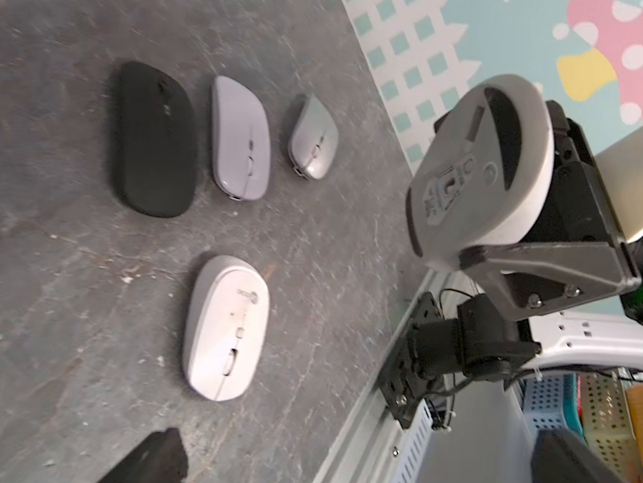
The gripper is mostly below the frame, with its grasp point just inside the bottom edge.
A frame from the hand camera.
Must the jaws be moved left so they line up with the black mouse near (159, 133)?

yep

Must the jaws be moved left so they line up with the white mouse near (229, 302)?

yep

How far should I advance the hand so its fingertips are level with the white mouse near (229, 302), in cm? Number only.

17.6

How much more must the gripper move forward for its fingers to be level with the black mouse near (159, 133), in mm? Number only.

224

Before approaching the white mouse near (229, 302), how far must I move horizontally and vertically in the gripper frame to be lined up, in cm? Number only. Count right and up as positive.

(-8.7, -9.1)

